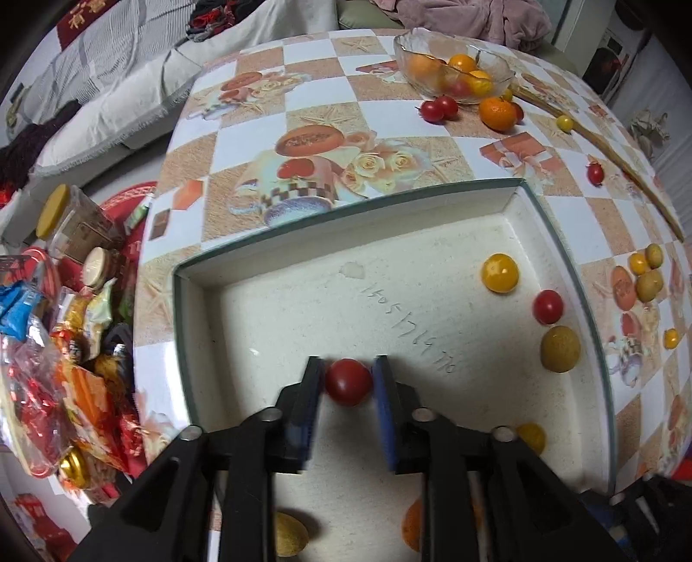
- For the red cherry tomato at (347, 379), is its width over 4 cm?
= No
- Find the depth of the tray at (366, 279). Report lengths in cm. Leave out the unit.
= 14.3
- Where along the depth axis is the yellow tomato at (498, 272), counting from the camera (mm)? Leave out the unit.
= 125
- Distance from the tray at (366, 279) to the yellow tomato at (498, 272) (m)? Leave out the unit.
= 0.072
